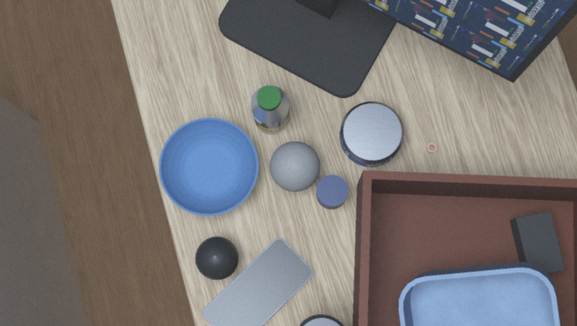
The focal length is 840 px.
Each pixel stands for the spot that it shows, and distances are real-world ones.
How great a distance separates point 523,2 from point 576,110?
39.2 cm

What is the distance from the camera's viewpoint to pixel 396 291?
110.0 centimetres

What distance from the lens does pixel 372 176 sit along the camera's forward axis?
3.311ft

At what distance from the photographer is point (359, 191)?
1.06 m

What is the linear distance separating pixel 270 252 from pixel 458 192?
258 mm

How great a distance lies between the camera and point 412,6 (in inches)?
37.12

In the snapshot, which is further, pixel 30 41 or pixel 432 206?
pixel 30 41

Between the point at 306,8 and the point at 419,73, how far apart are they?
181mm

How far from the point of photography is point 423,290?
1.07 meters

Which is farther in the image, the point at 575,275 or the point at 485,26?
the point at 575,275

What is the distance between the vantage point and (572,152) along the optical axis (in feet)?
3.71

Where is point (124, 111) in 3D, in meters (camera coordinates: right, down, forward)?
(-0.378, -0.118, 1.931)

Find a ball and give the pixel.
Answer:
[295,166]

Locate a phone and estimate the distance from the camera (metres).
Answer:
[258, 292], 1.097 metres

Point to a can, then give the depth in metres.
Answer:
[371,134], 1.105 metres

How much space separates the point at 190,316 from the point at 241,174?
80.5 cm

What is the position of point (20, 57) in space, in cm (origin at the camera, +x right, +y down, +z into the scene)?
(-62.4, -24.6, 195.8)

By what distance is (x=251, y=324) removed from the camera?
1090 millimetres

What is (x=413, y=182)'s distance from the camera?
3.354 feet

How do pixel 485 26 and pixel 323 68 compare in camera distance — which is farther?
pixel 323 68
